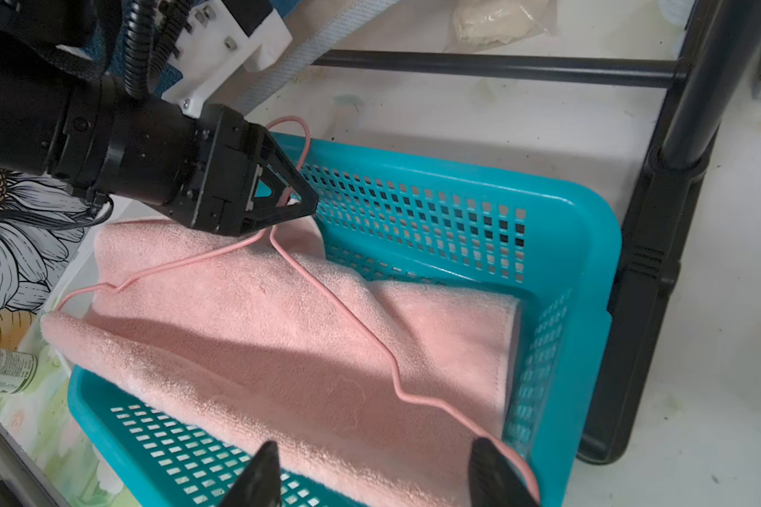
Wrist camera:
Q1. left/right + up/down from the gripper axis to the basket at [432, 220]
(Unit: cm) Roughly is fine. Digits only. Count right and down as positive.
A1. 4, 2

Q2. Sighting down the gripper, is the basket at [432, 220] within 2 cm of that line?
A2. No.

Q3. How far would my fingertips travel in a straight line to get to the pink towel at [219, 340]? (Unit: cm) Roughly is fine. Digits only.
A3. 25

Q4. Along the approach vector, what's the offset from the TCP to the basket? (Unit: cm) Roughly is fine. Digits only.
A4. 20

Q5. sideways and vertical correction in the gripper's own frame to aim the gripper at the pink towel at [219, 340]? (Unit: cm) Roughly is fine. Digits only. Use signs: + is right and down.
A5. -13, 12

